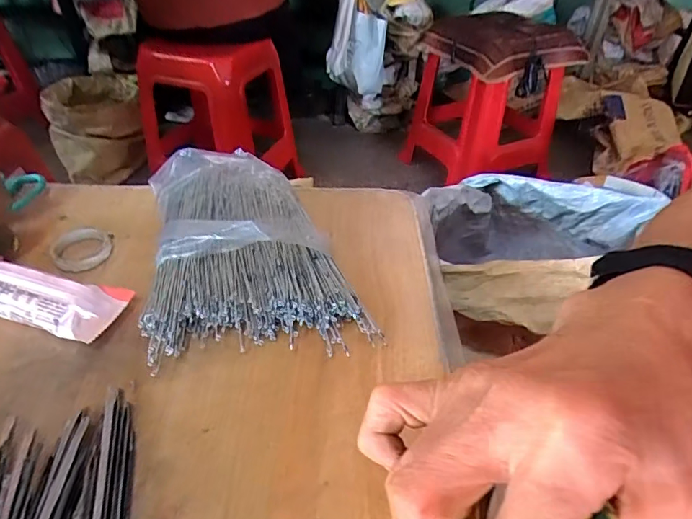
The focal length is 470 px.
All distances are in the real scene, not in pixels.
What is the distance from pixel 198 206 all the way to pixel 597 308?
12.58 inches

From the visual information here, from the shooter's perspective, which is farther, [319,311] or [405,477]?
[319,311]

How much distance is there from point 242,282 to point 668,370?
0.275 metres

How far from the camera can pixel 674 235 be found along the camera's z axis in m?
0.273

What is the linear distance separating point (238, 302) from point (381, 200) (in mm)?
192

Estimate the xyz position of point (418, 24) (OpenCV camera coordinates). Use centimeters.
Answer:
(28.6, -92.7, 187.3)

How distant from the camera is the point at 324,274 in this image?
1.214 feet

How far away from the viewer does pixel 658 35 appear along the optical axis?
6.563 ft

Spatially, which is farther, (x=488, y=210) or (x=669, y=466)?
(x=488, y=210)

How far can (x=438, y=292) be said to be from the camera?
380 millimetres

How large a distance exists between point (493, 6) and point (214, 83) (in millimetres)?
1132

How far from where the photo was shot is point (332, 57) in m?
1.818

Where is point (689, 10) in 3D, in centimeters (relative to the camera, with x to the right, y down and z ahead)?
(156.8, -113.7, 216.5)

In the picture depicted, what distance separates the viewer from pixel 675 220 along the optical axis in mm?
282

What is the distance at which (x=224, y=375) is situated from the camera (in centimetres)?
31.3

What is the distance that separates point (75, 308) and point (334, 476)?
21.3 cm

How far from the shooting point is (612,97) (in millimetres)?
1737

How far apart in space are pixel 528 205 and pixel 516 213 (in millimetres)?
36

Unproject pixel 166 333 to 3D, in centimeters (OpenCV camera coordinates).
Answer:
(-12.1, 5.0, 31.9)

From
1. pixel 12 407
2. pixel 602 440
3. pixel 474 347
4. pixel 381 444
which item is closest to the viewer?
pixel 602 440

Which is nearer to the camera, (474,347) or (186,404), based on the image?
(186,404)

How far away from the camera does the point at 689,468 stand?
15.2 centimetres

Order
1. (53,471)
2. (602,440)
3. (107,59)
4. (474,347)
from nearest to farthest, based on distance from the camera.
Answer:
(602,440) → (53,471) → (474,347) → (107,59)
